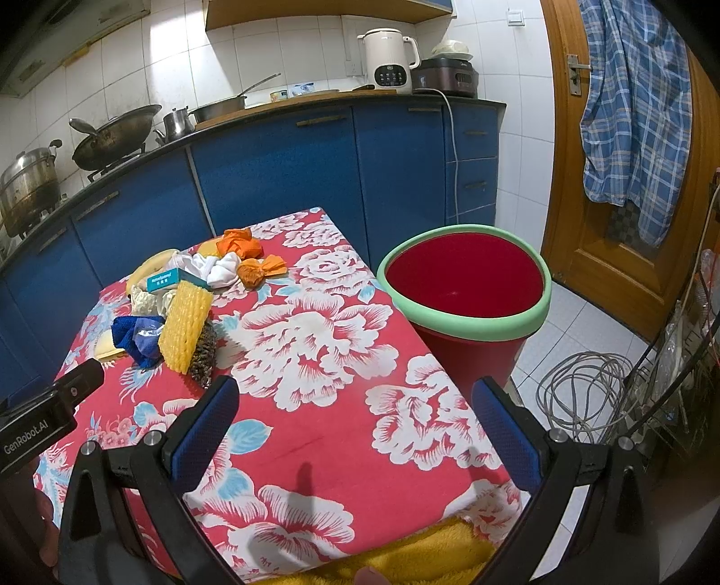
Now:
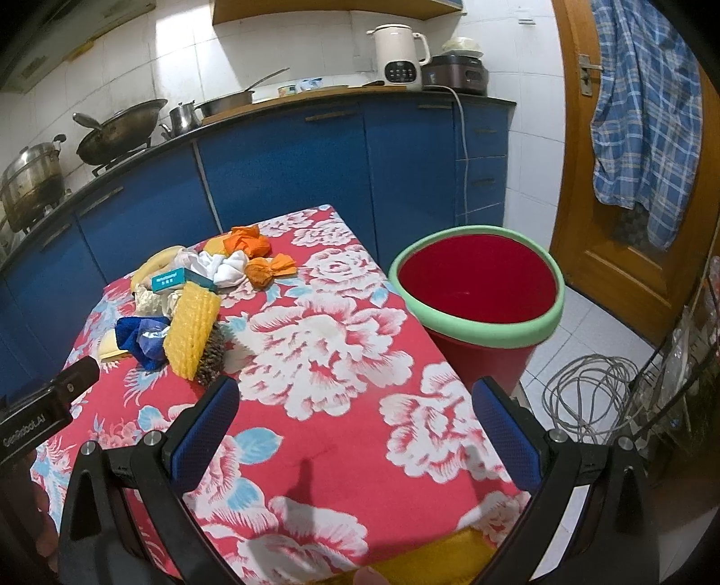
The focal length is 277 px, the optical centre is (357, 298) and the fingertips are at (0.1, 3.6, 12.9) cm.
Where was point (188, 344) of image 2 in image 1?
[181, 340]
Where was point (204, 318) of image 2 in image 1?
[196, 314]
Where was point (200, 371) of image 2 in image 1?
[193, 366]
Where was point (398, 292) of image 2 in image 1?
[385, 289]
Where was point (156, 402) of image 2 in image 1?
[151, 398]
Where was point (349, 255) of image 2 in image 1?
[338, 255]
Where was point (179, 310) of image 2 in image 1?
[173, 308]
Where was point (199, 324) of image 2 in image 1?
[192, 320]
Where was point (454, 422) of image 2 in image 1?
[438, 411]
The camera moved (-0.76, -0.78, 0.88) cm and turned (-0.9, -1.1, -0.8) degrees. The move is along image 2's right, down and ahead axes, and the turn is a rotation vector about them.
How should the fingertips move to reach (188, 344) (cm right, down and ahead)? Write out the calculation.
Match in image 1: (181, 340)
Lens distortion: too large to triangulate
Depth ≈ 19.3 cm
Right of the camera ≈ -13.8 cm
Down from the camera ≈ 3.8 cm
From the fingertips = (right, down, depth) - fingertips = (-13.8, 3.8, 19.3) - (0.1, 3.6, 12.9) = (-13.9, 0.2, 6.4) cm
If I closed now, would that point be between the fingertips? no
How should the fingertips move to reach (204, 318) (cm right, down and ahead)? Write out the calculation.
Match in image 1: (196, 314)
Lens distortion: significant, but it mostly cancels in the depth
With the camera's turn undone = (196, 314) rotated by (0.9, 1.1, 0.8) degrees = (203, 307)
Shift in y = 307 - 318 = -11 px
Pixels from centre = 307 - 298 = 9 px
Depth = (focal length × move down - pixels from centre × move ahead) / shift = (277 × (-0.78) - 9 × 0.88) / (-11) = (-216.06 - 7.92) / (-11) = -223.98 / (-11) = 20.4 cm
Right of the camera ≈ -12.7 cm
Down from the camera ≈ 1.7 cm
From the fingertips = (right, down, depth) - fingertips = (-12.7, 1.7, 20.4) - (0.1, 3.6, 12.9) = (-12.8, -1.9, 7.5) cm
If I closed now, would that point be between the fingertips? no
